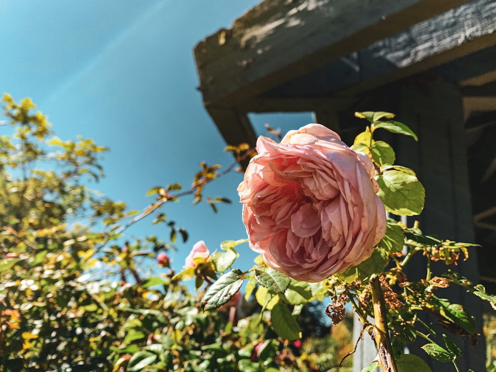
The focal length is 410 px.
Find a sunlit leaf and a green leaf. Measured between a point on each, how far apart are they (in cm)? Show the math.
Sunlit leaf: at (401, 193), depth ≈ 27.1 cm
Green leaf: at (365, 268), depth ≈ 25.8 cm
Gap in the image plane ≈ 5.4 cm
Depth gap = 27.1 − 25.8 = 1.3 cm
Total distance = √(gap in the image plane² + depth gap²) = √(5.4² + 1.3²) = 5.6 cm
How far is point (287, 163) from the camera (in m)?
0.250
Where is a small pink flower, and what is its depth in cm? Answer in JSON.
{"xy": [312, 204], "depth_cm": 25.8}
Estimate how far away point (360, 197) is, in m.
0.224
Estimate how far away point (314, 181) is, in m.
0.238
